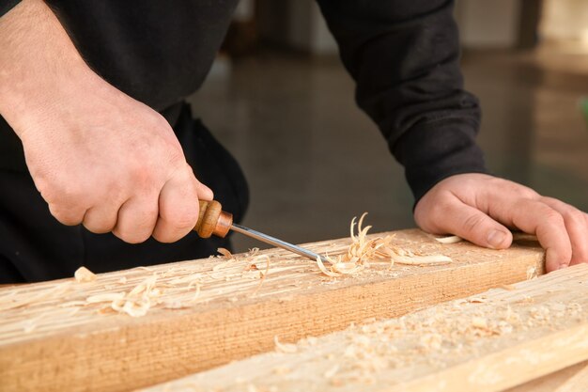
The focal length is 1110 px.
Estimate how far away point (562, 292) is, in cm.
78.3
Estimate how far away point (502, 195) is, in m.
0.91
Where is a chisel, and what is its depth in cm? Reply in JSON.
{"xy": [225, 224], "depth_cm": 80.3}
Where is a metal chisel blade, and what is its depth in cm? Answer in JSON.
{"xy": [275, 242], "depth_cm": 82.4}
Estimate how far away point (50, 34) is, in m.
0.74
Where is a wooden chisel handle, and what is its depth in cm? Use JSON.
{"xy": [212, 220], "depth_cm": 79.0}
